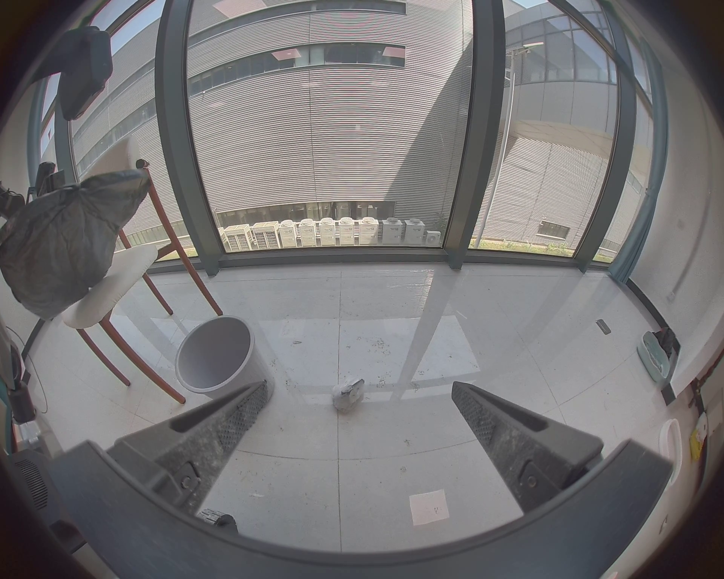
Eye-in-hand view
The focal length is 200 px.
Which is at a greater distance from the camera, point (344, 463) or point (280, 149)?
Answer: Point (280, 149).
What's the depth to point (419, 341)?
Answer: 72.6 cm.
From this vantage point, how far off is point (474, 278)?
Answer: 104.4 cm.
